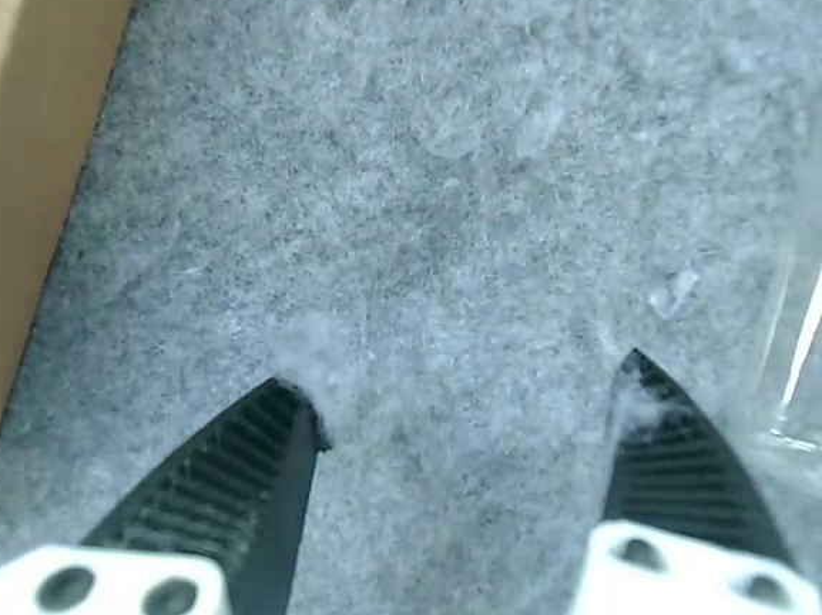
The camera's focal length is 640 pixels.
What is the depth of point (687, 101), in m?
0.14
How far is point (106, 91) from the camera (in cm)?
14.6
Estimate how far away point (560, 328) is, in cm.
14.3
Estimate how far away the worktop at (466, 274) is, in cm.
14.3
